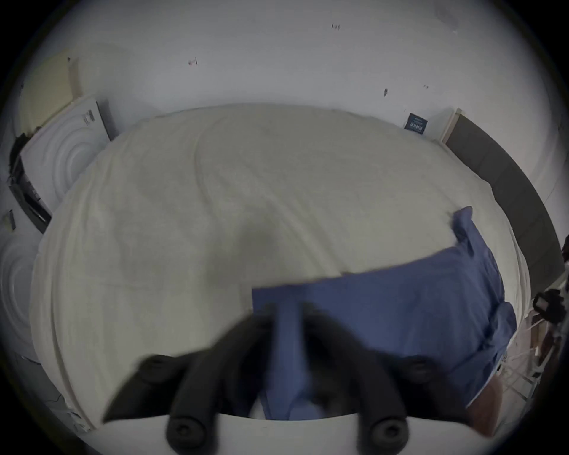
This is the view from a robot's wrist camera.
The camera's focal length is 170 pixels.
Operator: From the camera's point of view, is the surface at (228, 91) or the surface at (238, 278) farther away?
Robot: The surface at (228, 91).
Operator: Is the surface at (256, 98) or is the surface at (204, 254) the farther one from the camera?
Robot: The surface at (256, 98).
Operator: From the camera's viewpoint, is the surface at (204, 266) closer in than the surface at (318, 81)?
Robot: Yes.
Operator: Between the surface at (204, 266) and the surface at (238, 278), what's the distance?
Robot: Around 4.9 centimetres.
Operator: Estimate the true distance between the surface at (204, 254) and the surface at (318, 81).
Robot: Around 93.7 centimetres.
